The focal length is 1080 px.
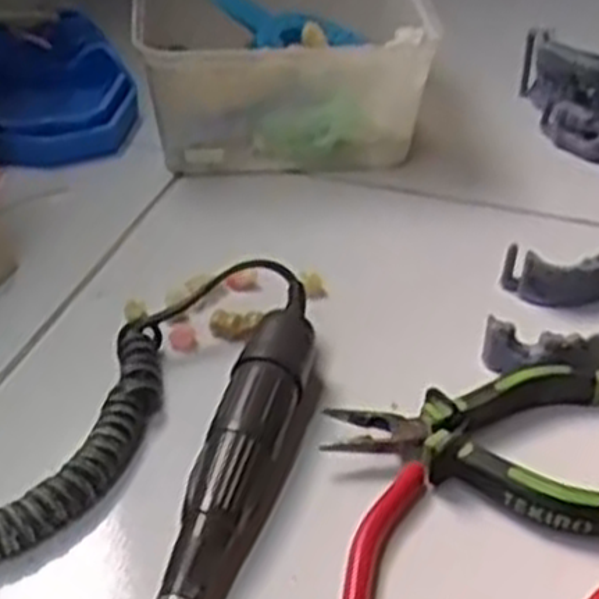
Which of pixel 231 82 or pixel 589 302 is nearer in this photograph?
pixel 589 302

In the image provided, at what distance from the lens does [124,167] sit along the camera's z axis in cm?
60.0

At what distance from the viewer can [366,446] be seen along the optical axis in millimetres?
400

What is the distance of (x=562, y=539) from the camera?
14.79 inches

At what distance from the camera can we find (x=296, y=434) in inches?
16.12

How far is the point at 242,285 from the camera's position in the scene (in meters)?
0.502

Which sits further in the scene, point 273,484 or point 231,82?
point 231,82

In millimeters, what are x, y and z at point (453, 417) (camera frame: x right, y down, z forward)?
(58, 45, 408)

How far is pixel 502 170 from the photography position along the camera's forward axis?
590mm

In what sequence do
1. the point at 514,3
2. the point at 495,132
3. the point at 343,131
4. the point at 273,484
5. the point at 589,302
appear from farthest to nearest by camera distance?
1. the point at 514,3
2. the point at 495,132
3. the point at 343,131
4. the point at 589,302
5. the point at 273,484

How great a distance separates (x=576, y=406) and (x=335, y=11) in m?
0.311

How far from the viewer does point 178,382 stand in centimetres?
44.7

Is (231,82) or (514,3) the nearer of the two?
(231,82)

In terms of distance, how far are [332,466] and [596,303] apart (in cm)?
16.0

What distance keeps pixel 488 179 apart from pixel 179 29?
20.6 cm

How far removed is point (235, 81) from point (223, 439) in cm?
24.3

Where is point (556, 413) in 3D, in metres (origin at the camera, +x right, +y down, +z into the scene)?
(0.103, 0.046, 0.432)

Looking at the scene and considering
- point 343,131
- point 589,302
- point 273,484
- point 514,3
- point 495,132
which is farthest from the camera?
point 514,3

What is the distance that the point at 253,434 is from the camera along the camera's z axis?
1.257ft

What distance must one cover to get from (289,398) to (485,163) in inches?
9.60

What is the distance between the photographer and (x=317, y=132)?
1.856 ft

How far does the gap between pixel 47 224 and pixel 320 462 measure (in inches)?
9.38

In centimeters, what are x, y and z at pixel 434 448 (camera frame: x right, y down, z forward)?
(5.0, 5.5, 39.8)
